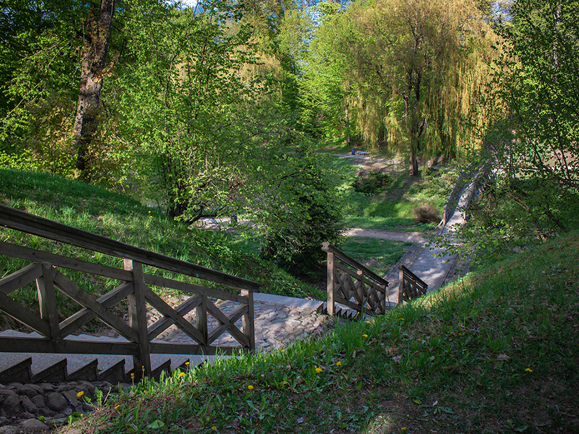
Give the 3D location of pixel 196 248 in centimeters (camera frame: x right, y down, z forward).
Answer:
(-209, 70, 899)

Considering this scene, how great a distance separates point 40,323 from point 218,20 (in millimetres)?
9075

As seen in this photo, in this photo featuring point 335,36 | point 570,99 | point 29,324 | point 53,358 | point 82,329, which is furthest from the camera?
point 335,36

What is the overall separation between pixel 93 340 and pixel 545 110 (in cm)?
998

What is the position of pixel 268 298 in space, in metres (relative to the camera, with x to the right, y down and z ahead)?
(-0.39, 1.49, 7.30)

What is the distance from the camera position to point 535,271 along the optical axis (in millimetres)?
5487

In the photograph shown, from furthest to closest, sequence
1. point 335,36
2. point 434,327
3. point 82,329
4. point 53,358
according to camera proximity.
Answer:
point 335,36
point 82,329
point 434,327
point 53,358

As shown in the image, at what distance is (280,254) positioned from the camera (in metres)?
12.5

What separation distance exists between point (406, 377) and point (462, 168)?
9093 mm

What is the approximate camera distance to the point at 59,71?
1541 cm

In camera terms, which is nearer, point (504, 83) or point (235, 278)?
point (235, 278)

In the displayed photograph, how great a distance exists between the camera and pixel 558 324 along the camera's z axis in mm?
3939

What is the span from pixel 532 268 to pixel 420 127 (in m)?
21.5

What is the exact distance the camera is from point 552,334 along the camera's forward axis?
12.4 ft

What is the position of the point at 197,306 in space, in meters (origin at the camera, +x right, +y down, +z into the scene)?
(-0.89, 0.86, 3.86)

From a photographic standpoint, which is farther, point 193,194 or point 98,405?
point 193,194

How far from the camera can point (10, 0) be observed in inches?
616

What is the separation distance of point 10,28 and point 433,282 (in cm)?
1967

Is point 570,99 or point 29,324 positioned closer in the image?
point 29,324

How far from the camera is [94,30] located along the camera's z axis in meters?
11.9

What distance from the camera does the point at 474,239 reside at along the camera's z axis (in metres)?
9.38

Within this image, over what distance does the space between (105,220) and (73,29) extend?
11179 mm

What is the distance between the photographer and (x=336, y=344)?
12.6ft
